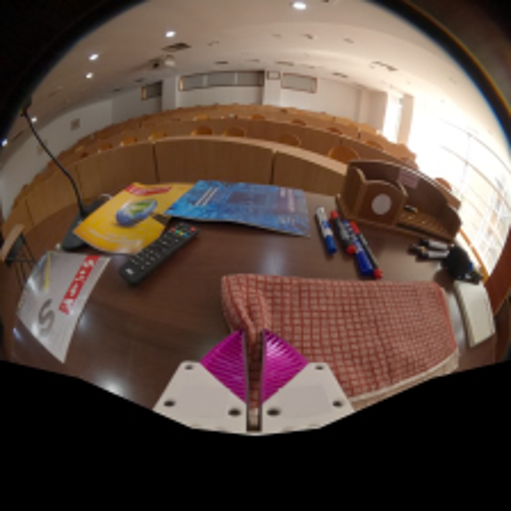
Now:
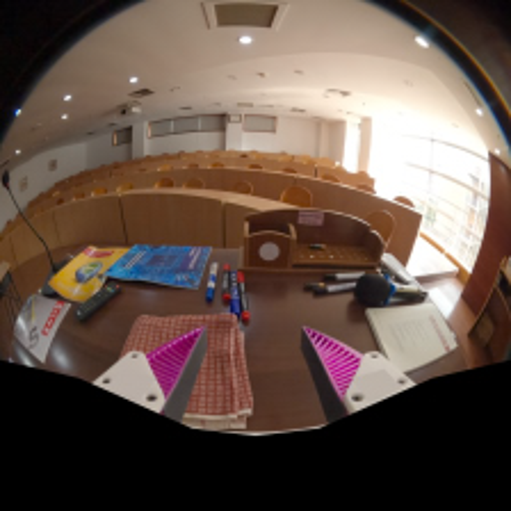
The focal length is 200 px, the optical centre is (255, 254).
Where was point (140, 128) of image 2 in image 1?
[171, 82]
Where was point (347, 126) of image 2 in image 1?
[389, 98]
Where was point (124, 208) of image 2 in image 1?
[158, 156]
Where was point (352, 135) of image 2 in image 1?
[393, 108]
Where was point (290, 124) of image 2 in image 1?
[331, 87]
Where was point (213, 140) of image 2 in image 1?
[249, 94]
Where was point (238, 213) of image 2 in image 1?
[290, 163]
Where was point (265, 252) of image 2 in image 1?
[377, 204]
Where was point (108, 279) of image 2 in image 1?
[173, 220]
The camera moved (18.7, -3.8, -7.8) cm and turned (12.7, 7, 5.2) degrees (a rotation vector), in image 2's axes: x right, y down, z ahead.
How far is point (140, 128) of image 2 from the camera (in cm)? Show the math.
Match in image 1: (171, 82)
Lens distortion: too large to triangulate
Depth: about 517.1 cm
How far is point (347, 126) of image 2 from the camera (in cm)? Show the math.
Match in image 1: (389, 98)
Lens distortion: too large to triangulate
Depth: about 486.5 cm
